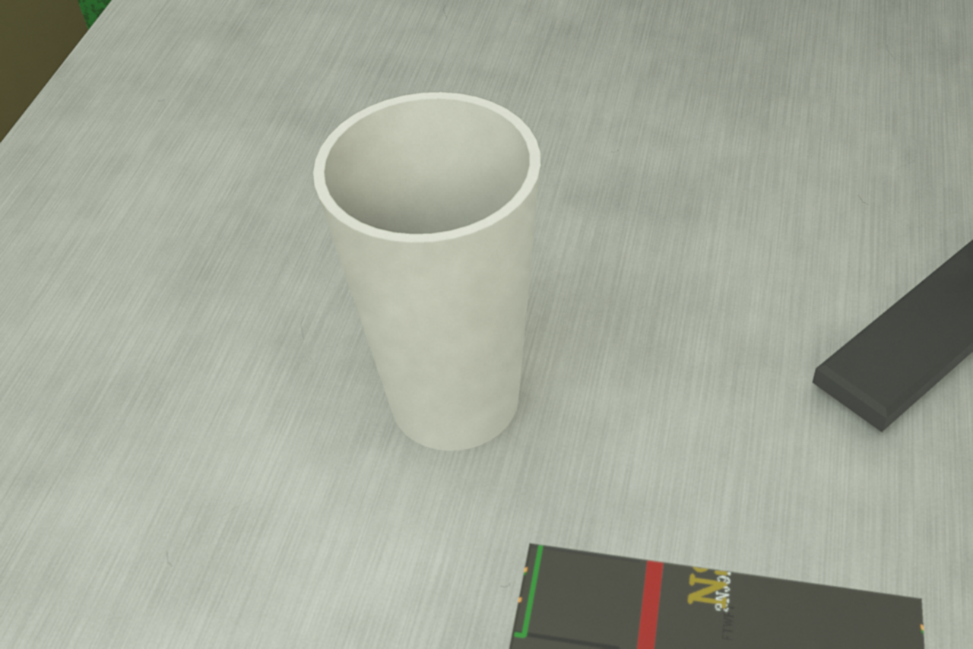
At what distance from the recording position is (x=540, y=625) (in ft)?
0.96

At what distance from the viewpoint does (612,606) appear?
0.30m

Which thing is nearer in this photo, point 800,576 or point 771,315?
point 800,576

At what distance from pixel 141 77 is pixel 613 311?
270 mm

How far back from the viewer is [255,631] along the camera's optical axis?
36.5cm

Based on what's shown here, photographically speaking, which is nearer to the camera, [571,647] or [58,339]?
[571,647]

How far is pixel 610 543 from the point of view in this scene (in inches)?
14.93

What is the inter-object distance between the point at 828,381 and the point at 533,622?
0.17 metres

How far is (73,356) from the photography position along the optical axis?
44.5 cm

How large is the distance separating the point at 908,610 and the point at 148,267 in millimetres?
319

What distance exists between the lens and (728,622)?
29.1 cm

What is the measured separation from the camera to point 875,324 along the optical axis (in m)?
0.42

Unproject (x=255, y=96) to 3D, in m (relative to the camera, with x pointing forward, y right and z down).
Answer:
(0.548, -0.108, -0.107)

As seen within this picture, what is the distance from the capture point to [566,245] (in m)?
0.47

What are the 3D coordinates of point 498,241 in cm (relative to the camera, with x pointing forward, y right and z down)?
(32.8, 0.3, -2.3)

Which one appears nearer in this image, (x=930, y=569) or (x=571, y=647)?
(x=571, y=647)

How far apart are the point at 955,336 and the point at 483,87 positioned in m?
0.24

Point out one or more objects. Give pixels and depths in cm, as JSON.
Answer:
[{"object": "cup", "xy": [444, 282], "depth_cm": 33.2}]
